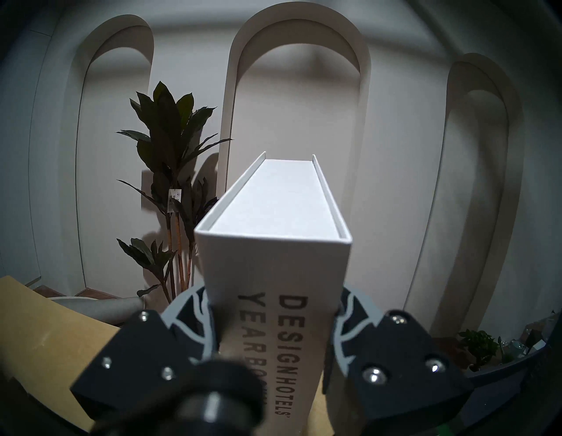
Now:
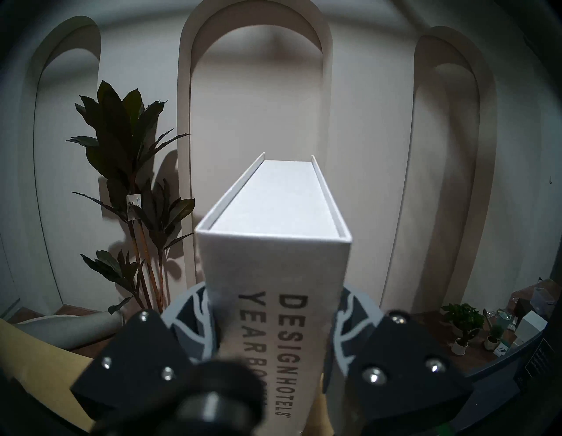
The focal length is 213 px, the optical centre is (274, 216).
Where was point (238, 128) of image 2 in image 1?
[275, 139]
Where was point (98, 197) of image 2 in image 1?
[140, 188]
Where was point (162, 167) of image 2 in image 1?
[203, 167]
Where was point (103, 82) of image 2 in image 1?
[160, 82]
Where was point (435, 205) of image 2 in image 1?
[461, 229]
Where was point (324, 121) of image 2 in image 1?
[358, 138]
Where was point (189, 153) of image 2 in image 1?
[228, 157]
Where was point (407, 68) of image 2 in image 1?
[440, 93]
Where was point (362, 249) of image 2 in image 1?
[386, 265]
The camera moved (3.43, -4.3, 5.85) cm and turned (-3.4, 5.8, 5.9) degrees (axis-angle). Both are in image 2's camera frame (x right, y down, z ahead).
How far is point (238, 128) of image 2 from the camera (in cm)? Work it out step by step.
In image 1: (275, 139)
Lens distortion: small
Without the rotation = (275, 139) rotated by (3.4, -5.8, -5.9) degrees = (244, 125)
Disparity in x = 244 − 238 = 6 px, too small to triangulate
Depth ≈ 126.1 cm
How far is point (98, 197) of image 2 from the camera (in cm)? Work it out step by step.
In image 1: (140, 188)
Lens distortion: too large to triangulate
Depth ≈ 129.4 cm
